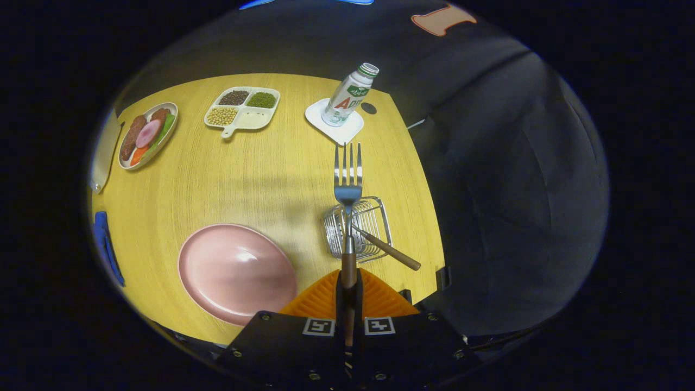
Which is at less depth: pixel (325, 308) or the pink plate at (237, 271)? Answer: pixel (325, 308)
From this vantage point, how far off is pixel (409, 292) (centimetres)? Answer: 34.8 cm
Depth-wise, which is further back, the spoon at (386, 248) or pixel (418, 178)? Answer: pixel (418, 178)
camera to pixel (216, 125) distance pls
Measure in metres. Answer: 0.258 m
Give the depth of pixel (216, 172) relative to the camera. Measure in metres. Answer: 0.259 m
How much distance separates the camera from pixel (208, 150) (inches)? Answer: 10.1 in
